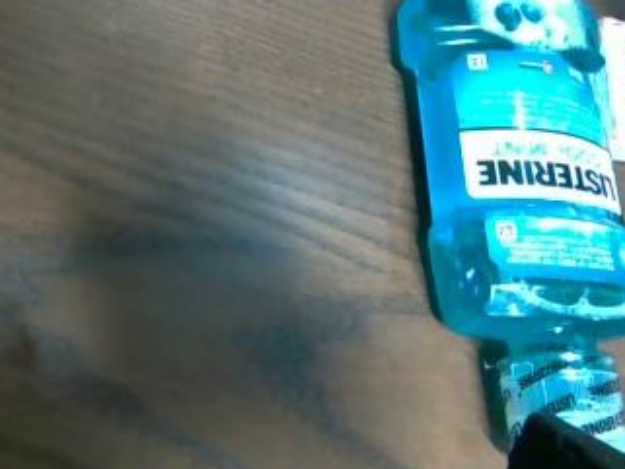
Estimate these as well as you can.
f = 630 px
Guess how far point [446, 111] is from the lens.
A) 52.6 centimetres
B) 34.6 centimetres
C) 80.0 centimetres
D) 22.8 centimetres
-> D
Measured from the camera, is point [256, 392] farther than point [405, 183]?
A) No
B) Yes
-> A
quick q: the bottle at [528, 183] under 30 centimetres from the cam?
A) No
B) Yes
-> B
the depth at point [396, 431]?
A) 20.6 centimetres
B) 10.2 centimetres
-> A
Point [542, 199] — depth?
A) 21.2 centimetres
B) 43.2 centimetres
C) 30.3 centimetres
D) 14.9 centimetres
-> A
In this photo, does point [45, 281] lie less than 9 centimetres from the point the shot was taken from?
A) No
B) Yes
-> A
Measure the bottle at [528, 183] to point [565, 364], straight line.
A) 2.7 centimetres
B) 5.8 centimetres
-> B
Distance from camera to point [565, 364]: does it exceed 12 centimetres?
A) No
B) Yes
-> B
